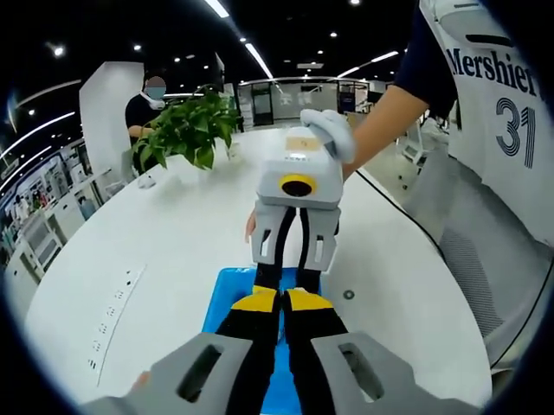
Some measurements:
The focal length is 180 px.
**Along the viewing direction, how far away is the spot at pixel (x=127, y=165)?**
157.7 cm

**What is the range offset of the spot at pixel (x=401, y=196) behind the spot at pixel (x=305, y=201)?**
164.6 cm

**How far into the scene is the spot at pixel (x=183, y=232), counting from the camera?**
37.5 cm

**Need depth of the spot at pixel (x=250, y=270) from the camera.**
21.9 cm

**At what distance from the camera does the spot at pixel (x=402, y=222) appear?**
33.3 cm

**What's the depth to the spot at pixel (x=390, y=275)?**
23.3 cm

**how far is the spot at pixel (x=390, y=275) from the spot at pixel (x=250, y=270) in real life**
21.3 cm

